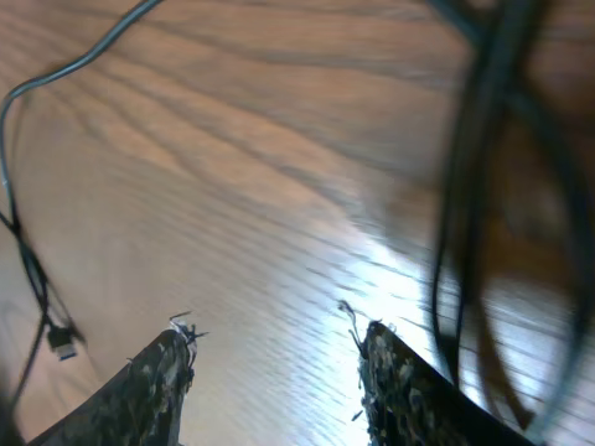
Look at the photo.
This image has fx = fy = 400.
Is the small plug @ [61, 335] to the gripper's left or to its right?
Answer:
Left
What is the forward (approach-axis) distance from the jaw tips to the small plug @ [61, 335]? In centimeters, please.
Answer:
15.6 centimeters
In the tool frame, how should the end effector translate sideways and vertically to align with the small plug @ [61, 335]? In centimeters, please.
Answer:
14.7 centimeters to the left, 12.4 centimeters down
